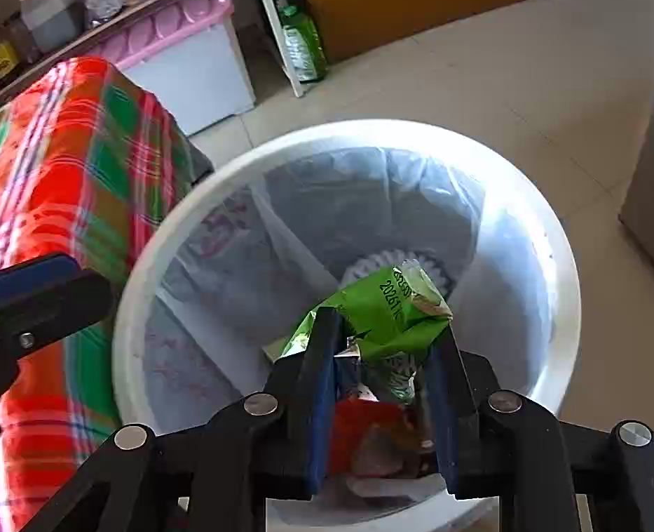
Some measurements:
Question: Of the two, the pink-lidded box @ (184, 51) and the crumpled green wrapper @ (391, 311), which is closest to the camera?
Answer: the crumpled green wrapper

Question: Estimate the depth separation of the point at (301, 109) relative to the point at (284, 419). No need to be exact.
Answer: around 101 cm

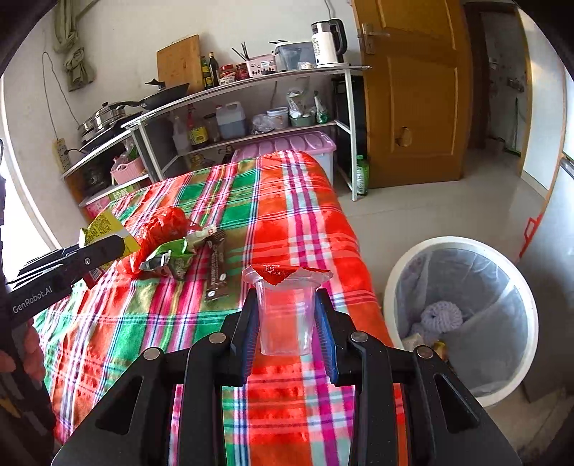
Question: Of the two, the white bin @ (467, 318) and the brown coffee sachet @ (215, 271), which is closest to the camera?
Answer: the brown coffee sachet

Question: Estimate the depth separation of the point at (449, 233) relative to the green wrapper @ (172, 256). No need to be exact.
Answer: around 68 cm

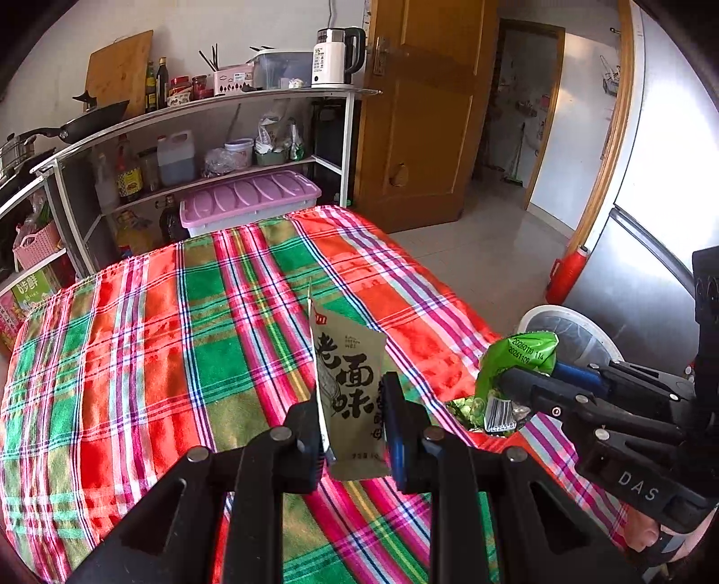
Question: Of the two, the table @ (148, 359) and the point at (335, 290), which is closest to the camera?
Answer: the table @ (148, 359)

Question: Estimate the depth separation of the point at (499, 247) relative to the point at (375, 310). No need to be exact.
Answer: around 120 cm

